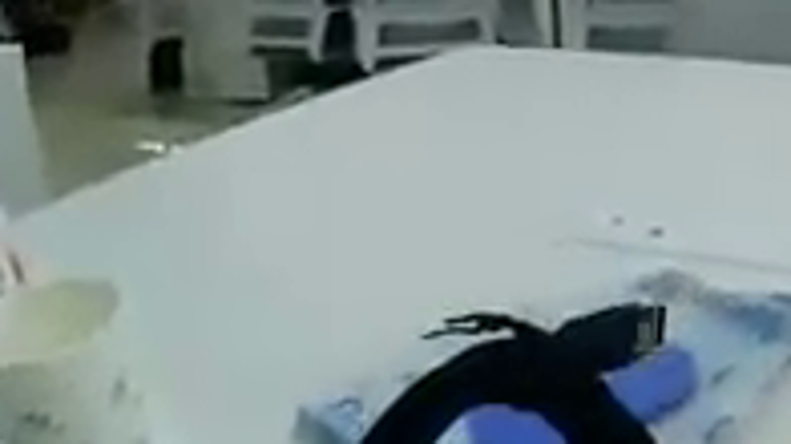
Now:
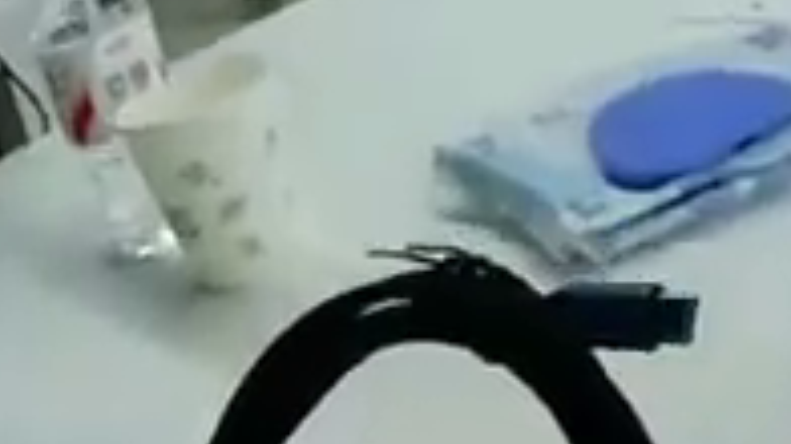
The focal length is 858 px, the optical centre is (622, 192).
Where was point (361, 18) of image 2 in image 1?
[243, 193]
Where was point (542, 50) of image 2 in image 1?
[427, 261]
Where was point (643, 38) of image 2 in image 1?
[535, 259]
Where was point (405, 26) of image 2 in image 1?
[289, 202]
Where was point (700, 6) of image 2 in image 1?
[597, 220]
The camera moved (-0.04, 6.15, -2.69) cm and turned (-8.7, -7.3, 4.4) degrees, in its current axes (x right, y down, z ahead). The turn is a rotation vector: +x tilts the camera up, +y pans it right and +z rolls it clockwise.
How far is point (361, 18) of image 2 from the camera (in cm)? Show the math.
Same point in image 1: (243, 193)
Lens distortion: too large to triangulate
Depth: about 71.0 cm
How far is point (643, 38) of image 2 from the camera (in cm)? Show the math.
Same point in image 1: (535, 259)
Lens distortion: small
With the camera's turn undone = (535, 259) rotated by (8.7, 7.3, -4.4) degrees = (645, 131)
Disparity in y = 131 - 38 = 93 px
Pixels from centre = 131 - 192 = -61 px
Depth = (focal length * move down - pixels from centre * move ahead) / disparity = (858 * 6.15 - (-61) * (-2.69)) / 93 = (5276.7 - 164.09) / 93 = 5112.61 / 93 = 55.0 cm
